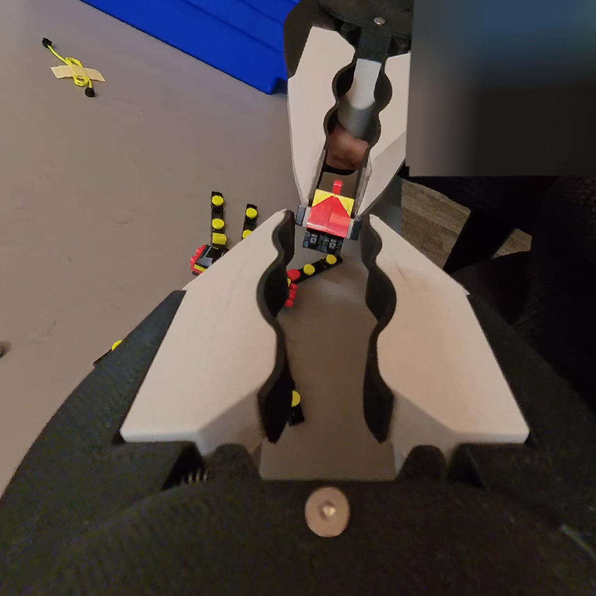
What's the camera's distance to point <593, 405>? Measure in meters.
Looking through the camera, point <593, 405> is about 0.171 meters away.
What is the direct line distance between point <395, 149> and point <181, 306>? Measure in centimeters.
The Euclidean distance from point <395, 149> to point <181, 306> measures 11.3 centimeters.
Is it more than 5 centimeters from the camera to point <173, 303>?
yes
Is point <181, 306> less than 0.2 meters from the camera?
yes
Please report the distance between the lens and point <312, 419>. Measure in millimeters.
Relative to the camera, point <312, 419> sits at a depth of 217 millimeters.
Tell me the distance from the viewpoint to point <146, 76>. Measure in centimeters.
Along the camera's viewing axis, point <146, 76> is 34.5 centimeters out.
